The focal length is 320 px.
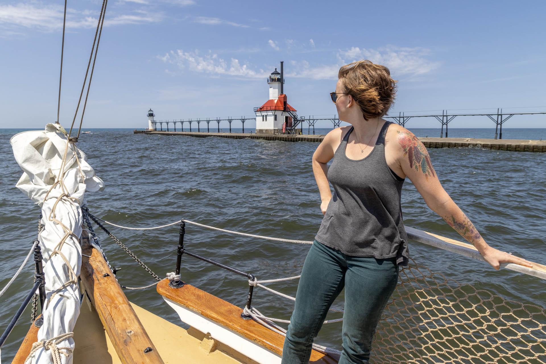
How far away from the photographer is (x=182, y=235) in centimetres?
312

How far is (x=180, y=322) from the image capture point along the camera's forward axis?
518cm

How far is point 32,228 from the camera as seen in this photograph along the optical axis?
8.81 metres

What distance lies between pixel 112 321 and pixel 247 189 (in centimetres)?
1184

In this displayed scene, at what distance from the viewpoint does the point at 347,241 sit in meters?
1.81

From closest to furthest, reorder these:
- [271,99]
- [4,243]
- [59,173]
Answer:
[59,173] → [4,243] → [271,99]

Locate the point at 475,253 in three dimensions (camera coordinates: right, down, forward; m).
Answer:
(1.11, 0.39, 1.78)

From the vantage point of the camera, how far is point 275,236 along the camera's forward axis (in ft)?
27.3

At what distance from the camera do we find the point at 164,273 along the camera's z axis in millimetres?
6449

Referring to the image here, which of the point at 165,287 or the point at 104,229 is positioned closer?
the point at 165,287

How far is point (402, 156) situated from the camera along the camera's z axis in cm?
162

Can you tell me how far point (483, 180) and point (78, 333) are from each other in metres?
17.4

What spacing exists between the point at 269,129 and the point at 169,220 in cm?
3935

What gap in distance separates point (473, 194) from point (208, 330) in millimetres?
13090

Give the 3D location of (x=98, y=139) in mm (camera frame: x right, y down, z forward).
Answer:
(-32888, -8082, 61062)

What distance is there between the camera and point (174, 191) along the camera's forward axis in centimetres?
1289

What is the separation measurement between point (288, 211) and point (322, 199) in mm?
8255

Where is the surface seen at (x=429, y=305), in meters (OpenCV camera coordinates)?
(2.84, 2.25, 5.89)

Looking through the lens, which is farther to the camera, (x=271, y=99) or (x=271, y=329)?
(x=271, y=99)

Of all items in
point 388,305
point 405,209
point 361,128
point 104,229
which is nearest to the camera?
point 361,128

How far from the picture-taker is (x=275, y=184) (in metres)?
15.3

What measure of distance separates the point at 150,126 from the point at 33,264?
253 ft

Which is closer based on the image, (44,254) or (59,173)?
(44,254)
